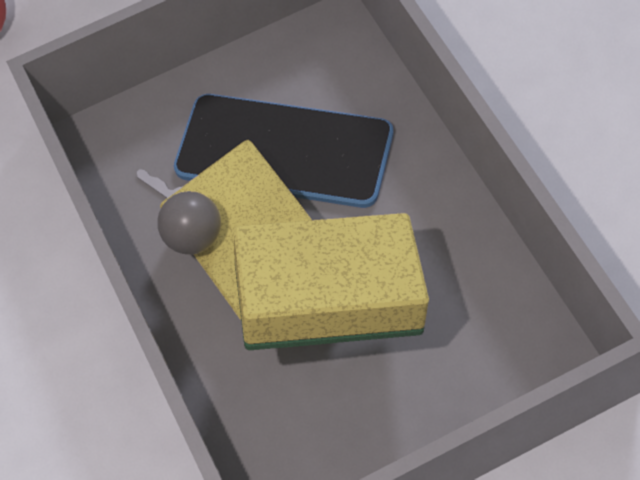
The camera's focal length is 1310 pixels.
extra depth of the point at [306, 85] over the sponge at [329, 281]: 0.178 m
the point at [182, 163] ↔ the ball at [189, 222] distance: 0.113 m
dist the point at [361, 358] to the sponge at [329, 281]: 0.092 m
the point at [604, 121] distance from the phone at [292, 146]: 0.215 m
distance from camera to the point at [361, 358]: 0.833 m
the ball at [189, 222] camera distance: 0.803 m
